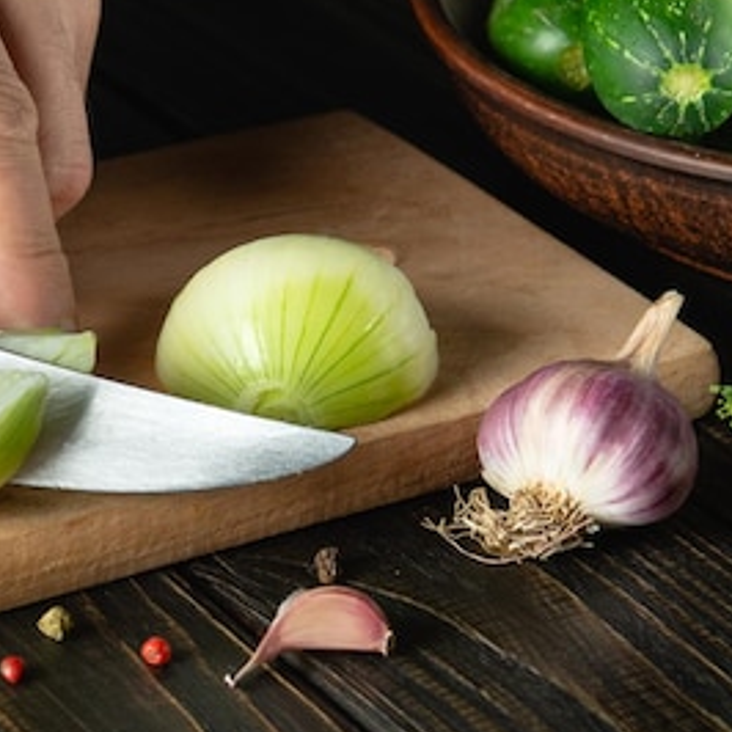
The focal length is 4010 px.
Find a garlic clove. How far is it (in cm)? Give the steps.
Pixel: (320, 626)
Edge pixels: (227, 675), (383, 612)
Size in pixels = √((383 - 227)² + (675 - 612)²) = 168 px
Real size ≈ 4.0 cm
Distance from the camera = focal length × real size / size in pixels = 4010 × 4.0 / 168 = 95.5 cm
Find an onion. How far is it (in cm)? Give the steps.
Pixel: (298, 334)
Edge pixels: (160, 328), (433, 339)
Size in pixels = √((433 - 160)² + (339 - 328)²) = 273 px
Real size ≈ 6.8 cm
Distance from the camera = focal length × real size / size in pixels = 4010 × 6.8 / 273 = 99.9 cm
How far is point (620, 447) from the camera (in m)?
0.97
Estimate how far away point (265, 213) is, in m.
1.14
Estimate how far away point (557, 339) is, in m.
1.06
